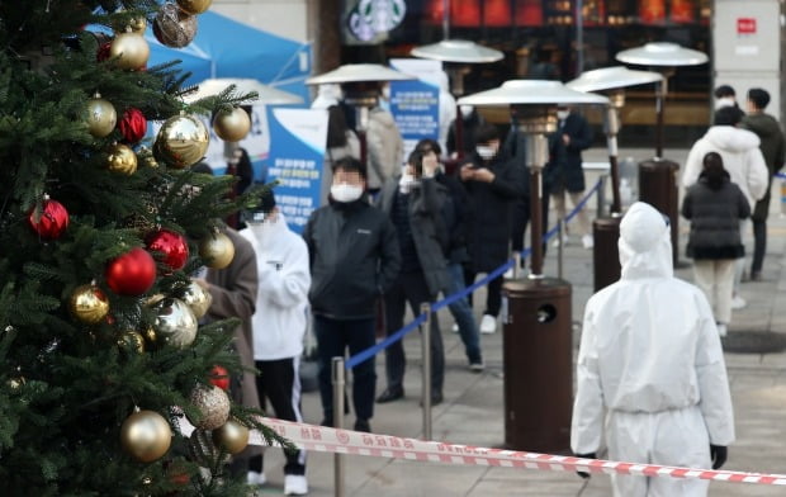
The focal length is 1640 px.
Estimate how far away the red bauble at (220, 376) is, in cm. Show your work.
Edges: (220, 366), (220, 388)
Physical size ≈ 6.3 cm
Apparent size = 388 - 366 = 22 px
Distance = focal length * physical size / apparent size = 1640 * 6.3 / 22 = 469.6 cm
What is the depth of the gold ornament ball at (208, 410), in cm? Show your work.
Edges: (211, 386), (211, 430)
Physical size ≈ 11.6 cm
Apparent size = 430 - 386 = 44 px
Distance = focal length * physical size / apparent size = 1640 * 11.6 / 44 = 432.4 cm
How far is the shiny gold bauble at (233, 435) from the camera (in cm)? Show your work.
Edges: (212, 436), (249, 436)
Physical size ≈ 10.2 cm
Apparent size = 249 - 212 = 37 px
Distance = focal length * physical size / apparent size = 1640 * 10.2 / 37 = 452.1 cm
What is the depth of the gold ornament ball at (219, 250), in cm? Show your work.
Edges: (217, 231), (217, 269)
Physical size ≈ 10.5 cm
Apparent size = 269 - 231 = 38 px
Distance = focal length * physical size / apparent size = 1640 * 10.5 / 38 = 453.2 cm
